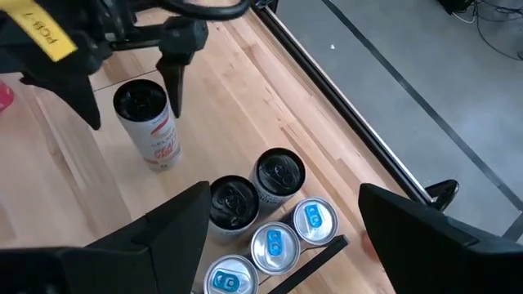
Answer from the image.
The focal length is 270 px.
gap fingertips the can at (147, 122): 8.9 inches
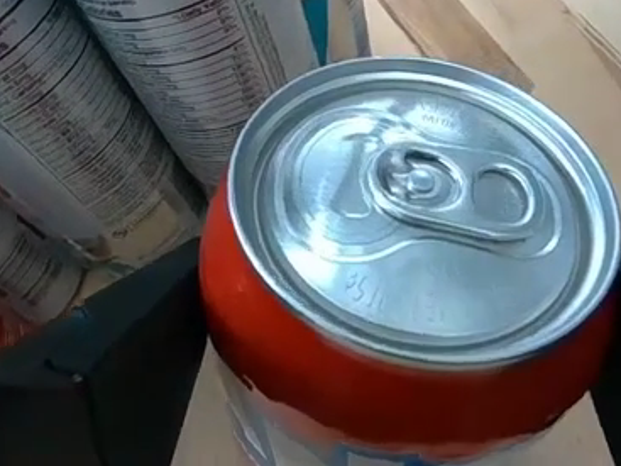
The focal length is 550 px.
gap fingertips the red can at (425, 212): 1.4 inches
